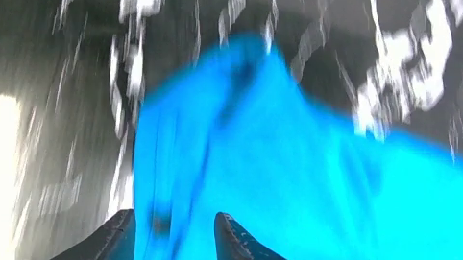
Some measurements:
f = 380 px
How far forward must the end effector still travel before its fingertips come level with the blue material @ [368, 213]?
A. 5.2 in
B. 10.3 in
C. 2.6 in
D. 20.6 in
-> C. 2.6 in
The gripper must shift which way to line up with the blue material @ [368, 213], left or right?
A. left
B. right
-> B. right
